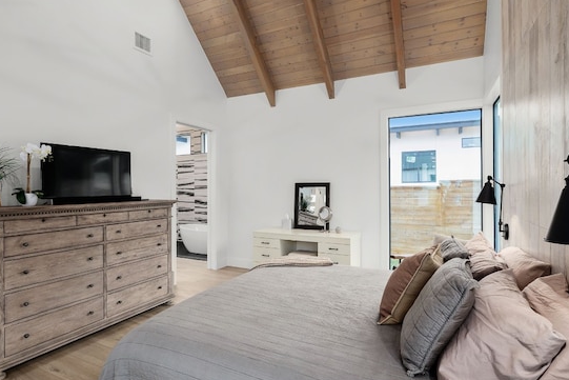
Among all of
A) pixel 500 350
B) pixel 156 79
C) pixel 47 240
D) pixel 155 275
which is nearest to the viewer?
pixel 500 350

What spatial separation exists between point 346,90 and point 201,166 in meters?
3.53

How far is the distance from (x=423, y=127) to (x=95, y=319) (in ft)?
13.5

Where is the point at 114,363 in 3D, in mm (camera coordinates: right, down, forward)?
(-751, 766, 1462)

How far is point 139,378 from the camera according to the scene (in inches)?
54.6

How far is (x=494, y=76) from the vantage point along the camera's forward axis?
314 centimetres

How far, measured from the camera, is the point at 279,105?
5.04 m

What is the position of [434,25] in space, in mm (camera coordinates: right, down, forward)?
(1688, -1840, 3727)

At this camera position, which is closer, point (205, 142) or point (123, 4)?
point (123, 4)

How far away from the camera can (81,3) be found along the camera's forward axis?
327 centimetres

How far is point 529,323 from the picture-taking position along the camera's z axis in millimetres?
1015

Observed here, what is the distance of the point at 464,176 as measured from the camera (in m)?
3.98

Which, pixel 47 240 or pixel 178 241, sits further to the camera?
pixel 178 241

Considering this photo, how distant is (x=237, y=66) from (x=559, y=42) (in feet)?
13.5

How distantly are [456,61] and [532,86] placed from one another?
2411 millimetres

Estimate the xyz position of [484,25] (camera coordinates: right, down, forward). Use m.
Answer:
(2.16, -1.78, 3.59)

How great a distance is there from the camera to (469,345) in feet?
3.67

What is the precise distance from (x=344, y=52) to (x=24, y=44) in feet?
10.9

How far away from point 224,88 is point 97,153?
2628 mm

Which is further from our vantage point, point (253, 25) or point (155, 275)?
point (253, 25)

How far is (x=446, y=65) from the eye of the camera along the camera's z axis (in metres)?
3.99

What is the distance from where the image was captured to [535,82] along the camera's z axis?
5.79 feet

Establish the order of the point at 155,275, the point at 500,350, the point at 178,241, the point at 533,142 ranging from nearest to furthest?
the point at 500,350
the point at 533,142
the point at 155,275
the point at 178,241
